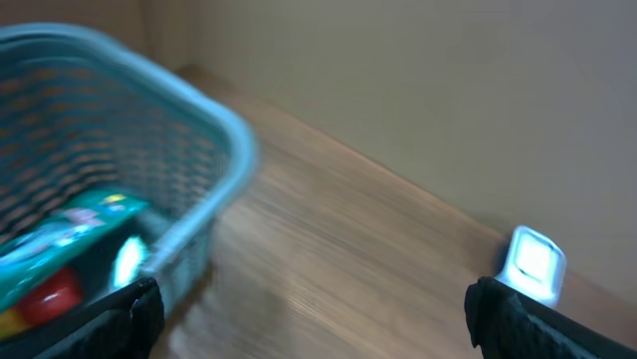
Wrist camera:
Is 'go left' good advice for getting the gripper to the teal packet at pixel (34, 254), judging by the camera view? -> yes
Suppose another picture is butted against this photo's right edge. Is the teal packet at pixel (34, 254) nearer that shared border than the opposite edge? -> no
